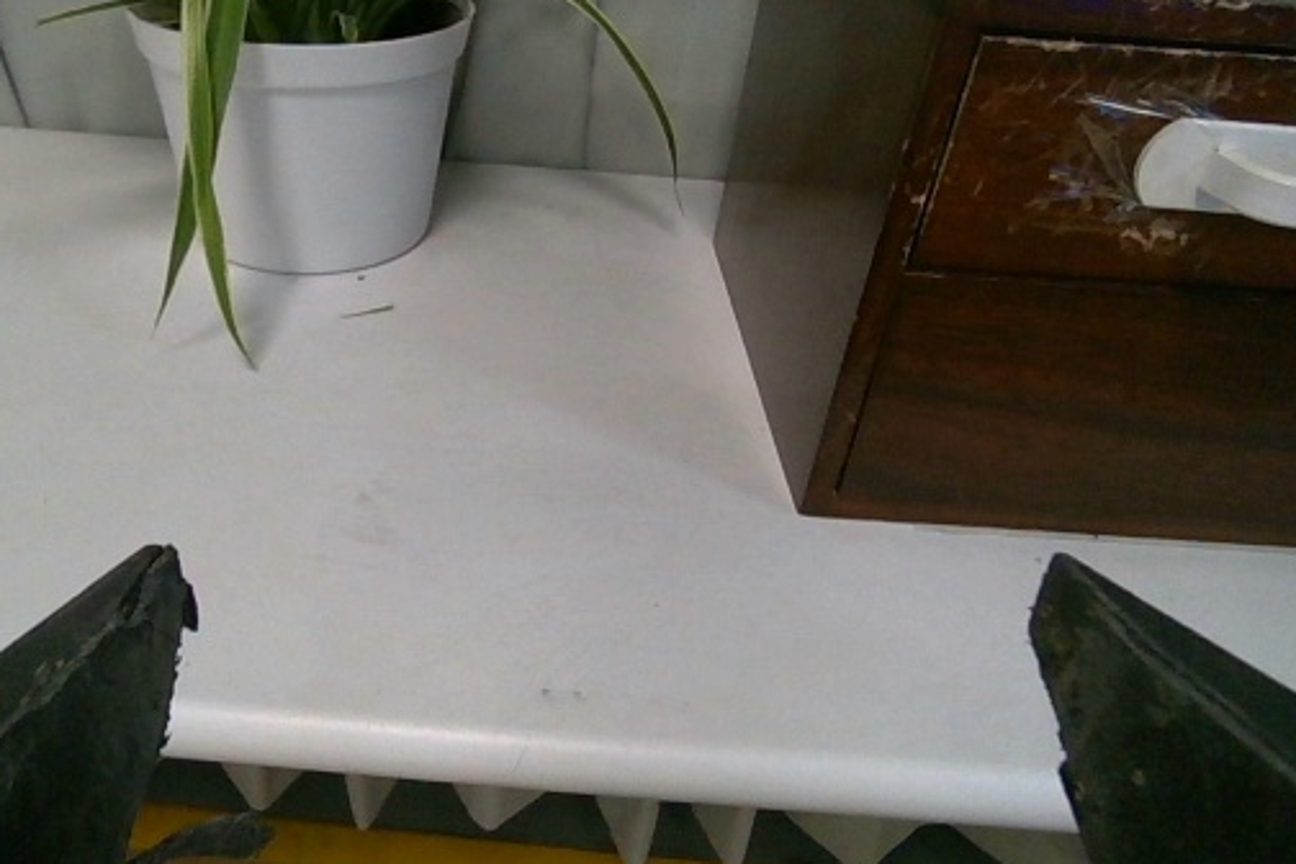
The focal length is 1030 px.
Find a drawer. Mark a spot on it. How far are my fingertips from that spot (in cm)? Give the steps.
Where the fingertips would meet: pixel (607, 581), depth: about 10.2 cm
Drawer: pixel (1032, 199), depth: about 33.1 cm
Forward = object depth - fingertip depth = 33.1 - 10.2 = 22.9 cm
Right of the fingertips: about 16.2 cm
Down from the fingertips: about -8.2 cm
Straight-line distance = sqrt(forward^2 + right^2 + down^2) = sqrt(22.9^2 + 16.2^2 + (-8.2)^2) = 29.2 cm
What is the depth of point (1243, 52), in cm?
30.8
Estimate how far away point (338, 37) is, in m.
0.512
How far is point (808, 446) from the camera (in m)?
0.401
